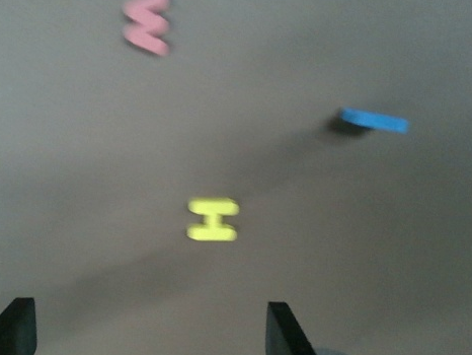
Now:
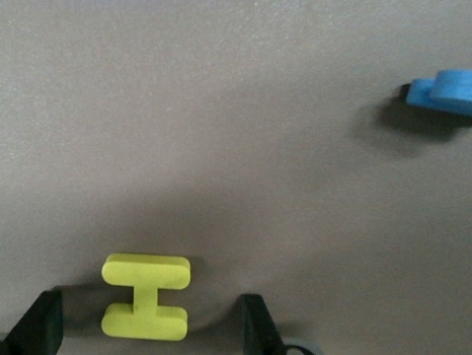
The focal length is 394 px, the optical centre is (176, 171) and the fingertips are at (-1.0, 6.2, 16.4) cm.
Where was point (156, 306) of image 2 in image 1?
[219, 223]
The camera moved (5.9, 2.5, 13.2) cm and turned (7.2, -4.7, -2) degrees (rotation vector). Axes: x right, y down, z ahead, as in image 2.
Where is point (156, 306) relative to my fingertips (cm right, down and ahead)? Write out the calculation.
In image 1: (219, 223)
Lens distortion: small
With the camera's turn undone = (219, 223) rotated by (-7.2, 4.7, 2) degrees = (251, 278)
Disparity in x = 251 - 156 = 95 px
Pixels from centre = 251 - 176 = 75 px
Depth = (focal length * move right - pixels from centre * move ahead) / disparity = (394 * 5.9 - 75 * 13.2) / 95 = (2324.6 - 990) / 95 = 1334.6 / 95 = 14.0 cm
Right of the camera = (x - centre x) * depth / focal length = (156 - 176) * 14.0 / 394 = -0.7 cm
Down from the camera = (y - centre y) * depth / focal length = (306 - 171) * 14.0 / 394 = 4.8 cm
Offset = (right, down, depth) - fingertips = (-0.7, 4.8, 14.0) - (-1.0, 6.2, 16.4) = (0.3, -1.4, -2.4) cm
Is that point where the fingertips would close? maybe
